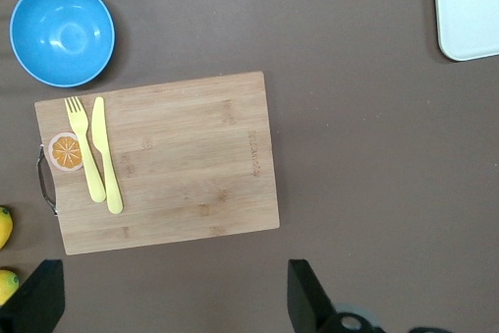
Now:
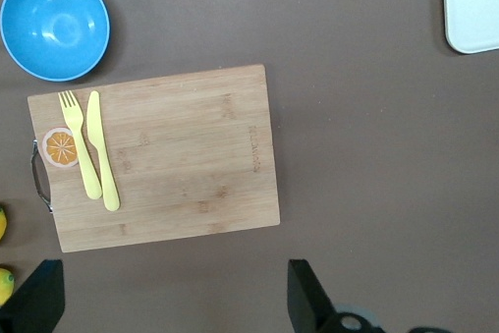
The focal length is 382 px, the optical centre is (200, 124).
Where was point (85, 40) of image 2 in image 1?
[91, 48]
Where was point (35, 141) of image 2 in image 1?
[42, 146]
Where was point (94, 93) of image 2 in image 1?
[99, 99]
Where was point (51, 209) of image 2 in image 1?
[56, 212]
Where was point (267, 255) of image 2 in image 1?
[267, 258]
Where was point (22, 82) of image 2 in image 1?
[29, 88]
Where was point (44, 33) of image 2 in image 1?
[52, 41]
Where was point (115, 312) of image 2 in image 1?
[117, 315]
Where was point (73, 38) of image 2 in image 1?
[79, 46]
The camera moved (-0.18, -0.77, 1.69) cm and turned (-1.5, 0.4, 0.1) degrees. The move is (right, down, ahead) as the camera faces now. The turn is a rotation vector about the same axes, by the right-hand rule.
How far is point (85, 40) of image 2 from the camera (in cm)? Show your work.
Same point in image 1: (91, 48)
Lens distortion: small
Without the rotation = (91, 48) rotated by (1.5, -0.4, -0.1) degrees = (87, 38)
Disparity in x = 87 - 85 = 2 px, too small to triangulate
Estimated depth ≈ 50.4 cm
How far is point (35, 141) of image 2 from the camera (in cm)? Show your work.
Same point in image 1: (42, 146)
Lens distortion: small
Without the rotation = (42, 146) rotated by (1.5, -0.4, -0.1) degrees = (39, 136)
Disparity in y = 136 - 141 = -5 px, too small to triangulate
Estimated depth ≈ 53.6 cm
